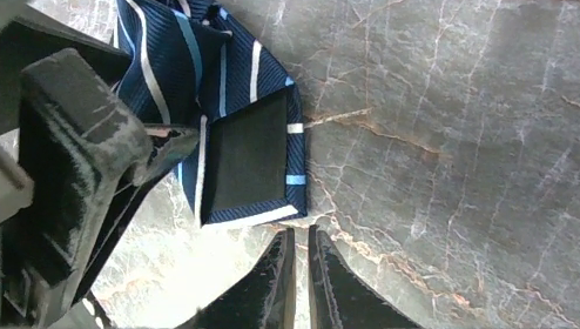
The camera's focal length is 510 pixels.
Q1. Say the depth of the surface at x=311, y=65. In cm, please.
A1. approx. 18.0 centimeters

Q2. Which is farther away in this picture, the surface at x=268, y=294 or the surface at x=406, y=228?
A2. the surface at x=406, y=228

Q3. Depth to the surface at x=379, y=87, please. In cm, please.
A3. approx. 16.3 centimeters

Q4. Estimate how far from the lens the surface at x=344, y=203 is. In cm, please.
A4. approx. 17.2 centimeters

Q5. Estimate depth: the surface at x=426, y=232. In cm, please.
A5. approx. 15.3 centimeters

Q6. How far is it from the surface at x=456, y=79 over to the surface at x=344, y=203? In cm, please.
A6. approx. 5.4 centimeters

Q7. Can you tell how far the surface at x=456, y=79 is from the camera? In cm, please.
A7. approx. 14.7 centimeters

